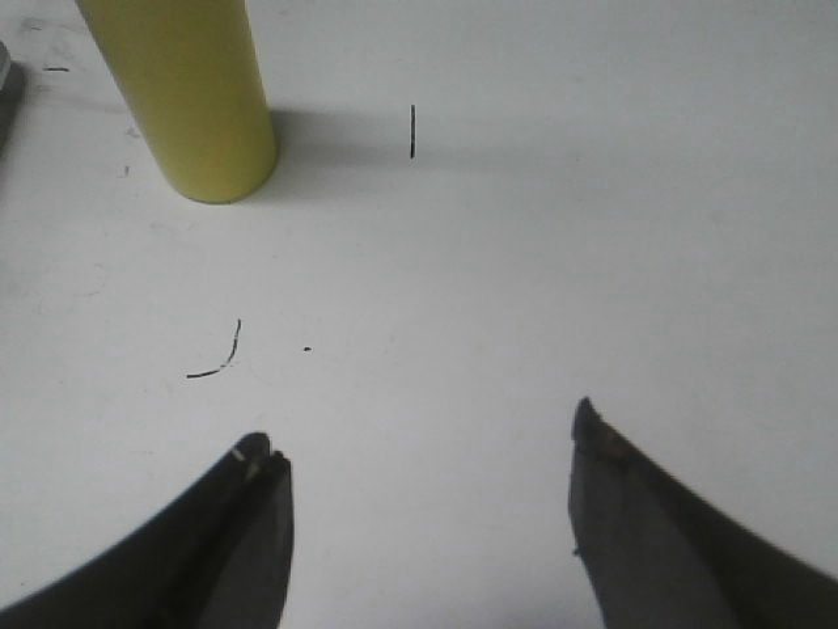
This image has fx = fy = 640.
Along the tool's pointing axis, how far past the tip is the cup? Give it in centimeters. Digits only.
17.0
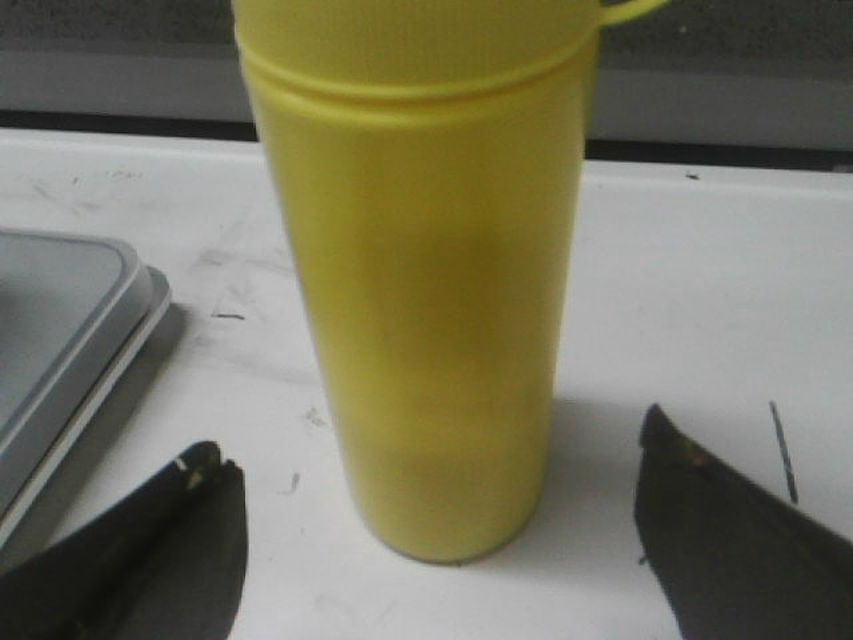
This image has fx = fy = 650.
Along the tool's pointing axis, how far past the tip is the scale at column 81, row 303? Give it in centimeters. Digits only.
11.4
